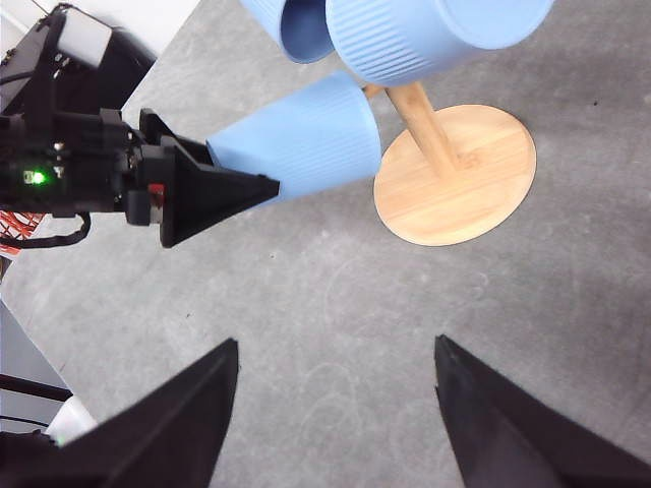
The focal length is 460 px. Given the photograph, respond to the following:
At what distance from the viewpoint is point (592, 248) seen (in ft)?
1.126

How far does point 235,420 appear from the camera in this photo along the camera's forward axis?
43.0 cm

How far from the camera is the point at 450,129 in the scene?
44.4cm

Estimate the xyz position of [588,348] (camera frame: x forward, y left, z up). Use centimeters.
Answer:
(31.5, -17.3, -7.2)

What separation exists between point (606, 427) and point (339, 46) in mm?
283

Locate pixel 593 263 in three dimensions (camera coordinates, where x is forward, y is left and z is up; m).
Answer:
(0.338, -0.189, -0.015)

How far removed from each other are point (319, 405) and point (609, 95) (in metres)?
0.361

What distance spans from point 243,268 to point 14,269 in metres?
0.525

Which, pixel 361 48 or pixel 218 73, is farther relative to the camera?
pixel 218 73

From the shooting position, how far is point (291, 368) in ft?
1.398

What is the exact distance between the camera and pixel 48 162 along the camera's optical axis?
0.271 metres

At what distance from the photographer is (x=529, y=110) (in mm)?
424

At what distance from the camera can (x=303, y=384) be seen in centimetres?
41.1

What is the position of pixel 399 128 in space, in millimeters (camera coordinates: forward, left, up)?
(497, -70, 123)

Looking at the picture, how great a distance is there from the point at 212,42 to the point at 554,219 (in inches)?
26.82

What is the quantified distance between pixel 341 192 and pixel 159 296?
0.262 m

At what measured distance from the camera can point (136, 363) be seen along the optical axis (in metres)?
0.532

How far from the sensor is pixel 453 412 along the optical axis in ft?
0.352

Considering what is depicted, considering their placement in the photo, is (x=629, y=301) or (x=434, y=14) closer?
(x=434, y=14)

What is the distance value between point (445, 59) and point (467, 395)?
184mm

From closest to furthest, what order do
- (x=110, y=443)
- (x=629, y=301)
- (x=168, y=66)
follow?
(x=110, y=443) → (x=629, y=301) → (x=168, y=66)

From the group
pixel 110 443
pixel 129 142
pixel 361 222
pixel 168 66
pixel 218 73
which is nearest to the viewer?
pixel 110 443

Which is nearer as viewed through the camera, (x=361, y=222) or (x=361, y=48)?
(x=361, y=48)
